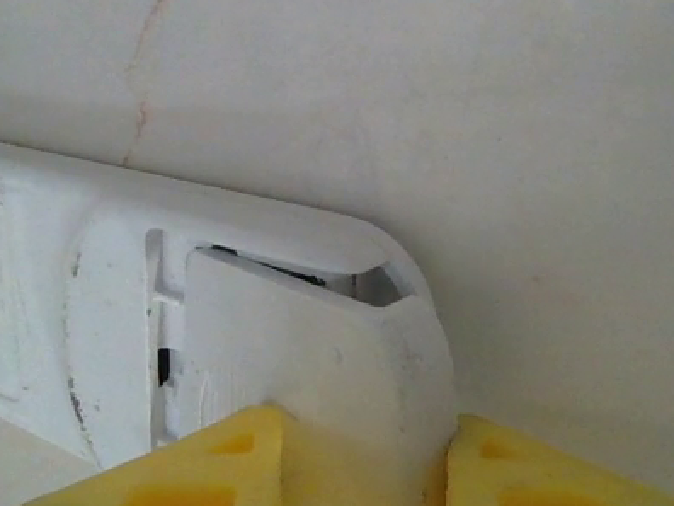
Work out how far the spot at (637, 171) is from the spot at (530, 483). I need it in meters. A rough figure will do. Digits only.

0.04

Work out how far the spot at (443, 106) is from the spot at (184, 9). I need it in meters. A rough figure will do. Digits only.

0.05

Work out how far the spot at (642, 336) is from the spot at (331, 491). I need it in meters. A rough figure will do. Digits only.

0.04

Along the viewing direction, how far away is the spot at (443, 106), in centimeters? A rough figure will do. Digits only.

9

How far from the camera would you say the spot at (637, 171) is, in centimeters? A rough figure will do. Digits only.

8

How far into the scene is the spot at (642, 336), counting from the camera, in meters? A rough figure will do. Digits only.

0.09

